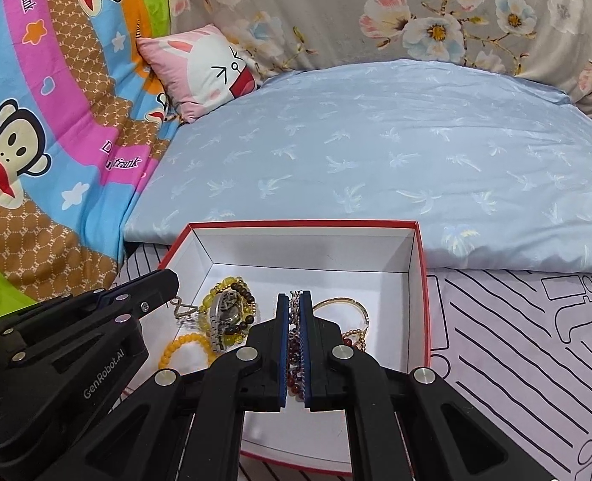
**Of the box located at (x=421, y=292) and the watch located at (x=226, y=317), which one is farther from the camera?**
The watch.

**Roughly how far is the watch located at (x=226, y=317) from the box located at (x=421, y=292) in the actual scene?**
0.173 metres.

**At what distance from the camera does the spot at pixel (x=402, y=305) appear?**
0.219 metres.

